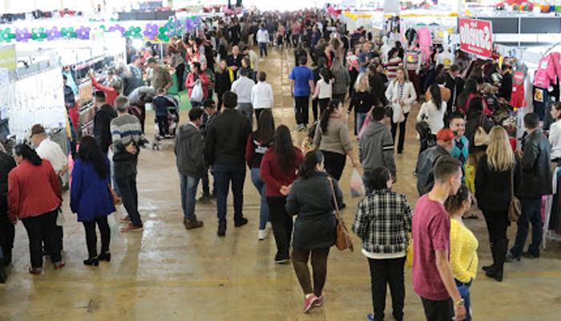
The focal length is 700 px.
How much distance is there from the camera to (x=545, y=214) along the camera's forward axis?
7.24 m

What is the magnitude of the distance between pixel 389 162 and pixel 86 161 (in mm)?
3007

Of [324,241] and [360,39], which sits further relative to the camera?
[360,39]

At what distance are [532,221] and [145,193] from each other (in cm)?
518

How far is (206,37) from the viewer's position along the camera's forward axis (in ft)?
89.0

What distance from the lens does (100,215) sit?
6754 millimetres

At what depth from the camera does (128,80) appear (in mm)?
14805

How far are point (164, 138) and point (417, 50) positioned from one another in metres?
7.75

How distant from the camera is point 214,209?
882cm

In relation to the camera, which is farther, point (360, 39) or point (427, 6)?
point (427, 6)

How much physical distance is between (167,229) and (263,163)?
2161 mm

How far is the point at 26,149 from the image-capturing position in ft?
21.1

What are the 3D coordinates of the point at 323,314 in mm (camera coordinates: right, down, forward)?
(355, 1270, 5797)

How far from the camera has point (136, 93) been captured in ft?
40.2

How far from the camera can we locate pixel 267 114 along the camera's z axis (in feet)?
23.2

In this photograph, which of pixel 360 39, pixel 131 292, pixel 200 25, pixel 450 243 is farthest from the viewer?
pixel 200 25

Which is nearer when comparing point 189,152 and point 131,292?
point 131,292

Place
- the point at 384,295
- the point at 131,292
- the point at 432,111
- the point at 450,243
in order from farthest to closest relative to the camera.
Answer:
the point at 432,111
the point at 131,292
the point at 384,295
the point at 450,243

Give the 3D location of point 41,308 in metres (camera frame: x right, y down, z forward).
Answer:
(-2.06, 1.27, 6.04)

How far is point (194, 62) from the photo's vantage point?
14.0 m

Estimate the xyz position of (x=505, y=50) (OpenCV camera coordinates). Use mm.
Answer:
(3902, -1899, 12156)

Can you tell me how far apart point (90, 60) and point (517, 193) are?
9565mm

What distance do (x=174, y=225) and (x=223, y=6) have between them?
66.3m
